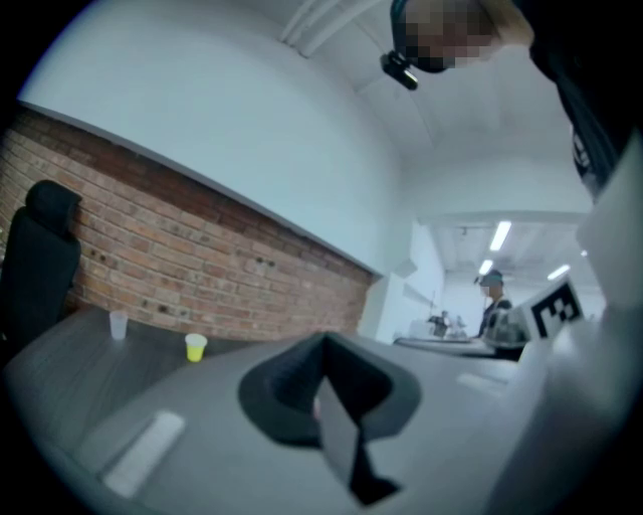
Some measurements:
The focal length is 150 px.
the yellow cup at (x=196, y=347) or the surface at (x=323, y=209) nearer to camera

The yellow cup at (x=196, y=347)

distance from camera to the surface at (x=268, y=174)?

61.1 centimetres

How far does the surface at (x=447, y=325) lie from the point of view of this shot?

235.8 centimetres

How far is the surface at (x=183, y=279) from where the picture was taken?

50.8 centimetres

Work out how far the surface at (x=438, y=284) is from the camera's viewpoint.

372.2 centimetres

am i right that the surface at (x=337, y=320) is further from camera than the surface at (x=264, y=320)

Yes

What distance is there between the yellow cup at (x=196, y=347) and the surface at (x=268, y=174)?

73.8 centimetres

